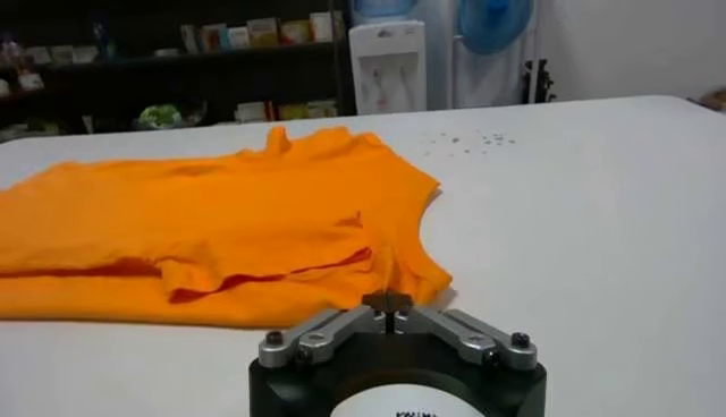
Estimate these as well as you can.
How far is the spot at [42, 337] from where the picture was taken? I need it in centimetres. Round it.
24cm

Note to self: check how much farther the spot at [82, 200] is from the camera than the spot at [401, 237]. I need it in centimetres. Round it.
14cm

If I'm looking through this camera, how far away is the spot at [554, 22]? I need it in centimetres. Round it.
165cm

